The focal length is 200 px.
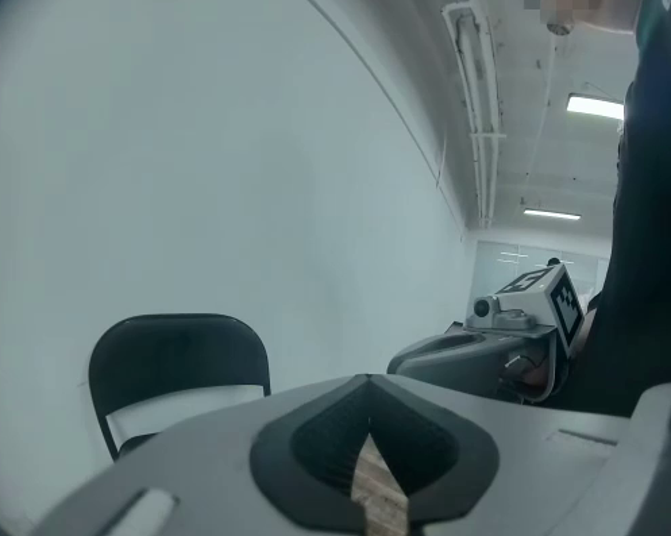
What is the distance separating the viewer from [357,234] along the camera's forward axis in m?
0.922

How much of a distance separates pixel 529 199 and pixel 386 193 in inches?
179.84

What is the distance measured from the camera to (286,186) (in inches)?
24.08

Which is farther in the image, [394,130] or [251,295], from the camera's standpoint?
[394,130]

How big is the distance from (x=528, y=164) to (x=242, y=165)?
4.469 metres

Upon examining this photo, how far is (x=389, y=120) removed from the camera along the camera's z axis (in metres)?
0.972

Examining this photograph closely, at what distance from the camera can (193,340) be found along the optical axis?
1.435ft

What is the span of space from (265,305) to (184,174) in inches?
16.25

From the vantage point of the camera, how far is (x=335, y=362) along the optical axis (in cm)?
92.6

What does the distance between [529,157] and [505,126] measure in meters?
0.894

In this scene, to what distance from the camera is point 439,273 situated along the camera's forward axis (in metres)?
2.281

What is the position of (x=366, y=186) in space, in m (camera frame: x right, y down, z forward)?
(0.139, -0.383, 0.920)

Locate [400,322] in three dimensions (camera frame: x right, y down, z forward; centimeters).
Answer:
(49.6, 42.2, 149.7)

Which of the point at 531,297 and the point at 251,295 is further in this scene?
the point at 251,295

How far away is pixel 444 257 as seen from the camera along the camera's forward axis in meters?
2.406

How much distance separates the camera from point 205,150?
423 millimetres

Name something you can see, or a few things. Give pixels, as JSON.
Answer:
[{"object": "chair", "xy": [177, 361]}]

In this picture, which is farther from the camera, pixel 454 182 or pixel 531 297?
pixel 454 182
